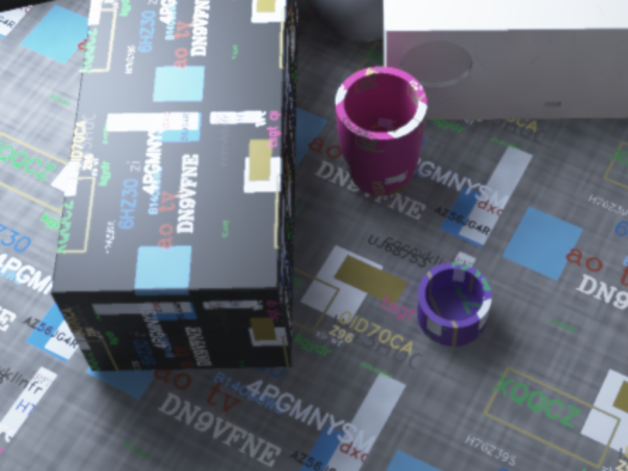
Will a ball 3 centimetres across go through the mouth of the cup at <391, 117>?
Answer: yes
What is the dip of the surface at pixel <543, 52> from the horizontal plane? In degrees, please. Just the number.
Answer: 90
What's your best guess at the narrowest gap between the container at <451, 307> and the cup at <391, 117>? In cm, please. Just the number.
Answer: 6
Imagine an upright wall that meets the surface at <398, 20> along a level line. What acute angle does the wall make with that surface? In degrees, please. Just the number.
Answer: 90
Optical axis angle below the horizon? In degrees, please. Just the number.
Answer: 59
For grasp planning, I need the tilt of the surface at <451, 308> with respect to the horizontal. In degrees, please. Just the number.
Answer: 0
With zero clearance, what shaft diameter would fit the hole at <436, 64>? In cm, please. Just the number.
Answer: 4
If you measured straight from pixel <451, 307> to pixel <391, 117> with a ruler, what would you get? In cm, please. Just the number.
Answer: 11
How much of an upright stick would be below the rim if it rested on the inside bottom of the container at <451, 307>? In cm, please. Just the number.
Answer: 2
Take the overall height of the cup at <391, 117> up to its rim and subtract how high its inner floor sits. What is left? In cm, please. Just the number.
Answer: 5
